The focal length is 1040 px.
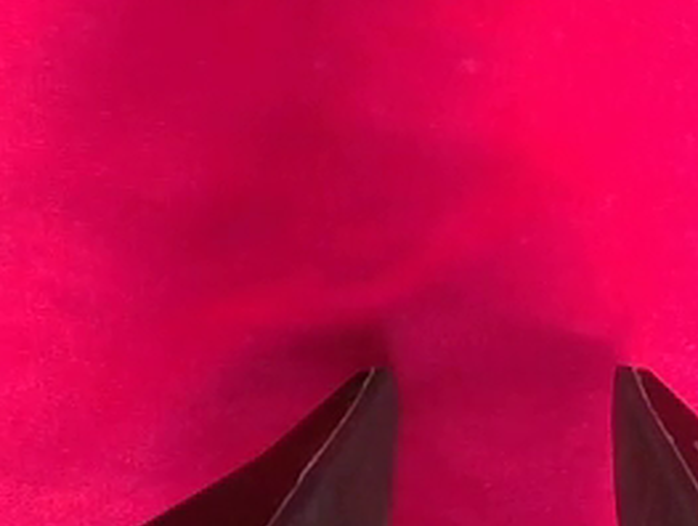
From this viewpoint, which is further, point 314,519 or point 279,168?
point 279,168

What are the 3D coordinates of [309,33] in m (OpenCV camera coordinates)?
(-0.005, -0.031, 0.144)

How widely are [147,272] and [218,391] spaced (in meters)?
0.020

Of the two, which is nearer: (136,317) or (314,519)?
(314,519)

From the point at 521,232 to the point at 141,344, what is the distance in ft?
0.184

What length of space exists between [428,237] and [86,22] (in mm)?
54

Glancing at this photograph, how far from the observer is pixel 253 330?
151 mm

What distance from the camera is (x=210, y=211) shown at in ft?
0.485

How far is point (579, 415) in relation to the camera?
0.498 ft

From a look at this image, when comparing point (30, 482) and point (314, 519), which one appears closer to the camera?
point (314, 519)

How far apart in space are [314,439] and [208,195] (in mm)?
46

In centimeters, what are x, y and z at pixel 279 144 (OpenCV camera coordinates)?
(-0.9, -1.6, 14.6)

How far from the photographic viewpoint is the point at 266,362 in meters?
0.152

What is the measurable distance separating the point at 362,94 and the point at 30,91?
0.144ft

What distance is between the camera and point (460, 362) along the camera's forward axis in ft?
0.495

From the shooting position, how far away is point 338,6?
0.143 m

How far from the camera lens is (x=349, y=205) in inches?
5.80

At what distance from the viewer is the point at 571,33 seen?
14.4cm

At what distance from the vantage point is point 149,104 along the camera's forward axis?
0.477ft

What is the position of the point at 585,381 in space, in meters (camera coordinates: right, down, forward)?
(0.035, 0.018, 0.151)

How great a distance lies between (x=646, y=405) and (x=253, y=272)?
0.058 meters
